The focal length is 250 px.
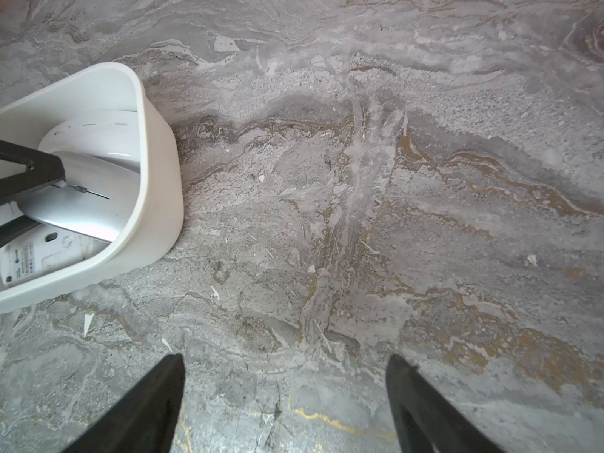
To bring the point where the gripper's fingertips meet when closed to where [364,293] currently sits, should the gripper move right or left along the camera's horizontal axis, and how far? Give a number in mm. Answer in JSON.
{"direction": "right", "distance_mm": 51}

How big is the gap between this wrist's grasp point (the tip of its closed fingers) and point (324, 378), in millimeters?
99

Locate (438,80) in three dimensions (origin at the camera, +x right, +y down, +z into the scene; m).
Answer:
(0.115, -0.116, 0.223)

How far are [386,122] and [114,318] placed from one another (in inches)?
11.25

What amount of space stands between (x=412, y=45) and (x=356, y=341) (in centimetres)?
24.2

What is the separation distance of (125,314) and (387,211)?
236 millimetres

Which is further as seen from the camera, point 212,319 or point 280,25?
point 280,25

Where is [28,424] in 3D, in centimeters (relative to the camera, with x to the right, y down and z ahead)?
(-23.4, 15.8, 20.2)

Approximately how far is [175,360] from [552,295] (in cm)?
22.0

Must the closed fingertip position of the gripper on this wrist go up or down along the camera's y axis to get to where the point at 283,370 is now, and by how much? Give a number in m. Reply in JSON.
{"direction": "down", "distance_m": 0.047}

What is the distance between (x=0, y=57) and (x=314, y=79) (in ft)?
1.62

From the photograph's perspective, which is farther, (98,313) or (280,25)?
(280,25)

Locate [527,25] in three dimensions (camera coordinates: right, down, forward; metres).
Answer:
(0.186, -0.155, 0.222)

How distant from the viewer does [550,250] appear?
0.18 m

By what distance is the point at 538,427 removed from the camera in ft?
0.52

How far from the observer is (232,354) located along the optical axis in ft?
0.63

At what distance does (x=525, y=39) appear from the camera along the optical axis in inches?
8.63

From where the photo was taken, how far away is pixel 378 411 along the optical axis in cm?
17.0

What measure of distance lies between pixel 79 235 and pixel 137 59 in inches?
8.56

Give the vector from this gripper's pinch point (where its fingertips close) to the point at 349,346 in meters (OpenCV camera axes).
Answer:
(0.039, 0.029, 0.086)

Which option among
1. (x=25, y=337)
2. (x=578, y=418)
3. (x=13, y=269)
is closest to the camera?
(x=578, y=418)

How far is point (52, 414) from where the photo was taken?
201mm

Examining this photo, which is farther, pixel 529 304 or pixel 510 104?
pixel 510 104

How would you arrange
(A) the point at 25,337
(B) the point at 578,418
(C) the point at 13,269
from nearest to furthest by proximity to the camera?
(B) the point at 578,418 → (C) the point at 13,269 → (A) the point at 25,337

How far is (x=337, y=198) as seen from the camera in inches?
8.27

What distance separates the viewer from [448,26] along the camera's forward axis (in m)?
0.23

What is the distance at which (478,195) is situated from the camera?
0.638 ft
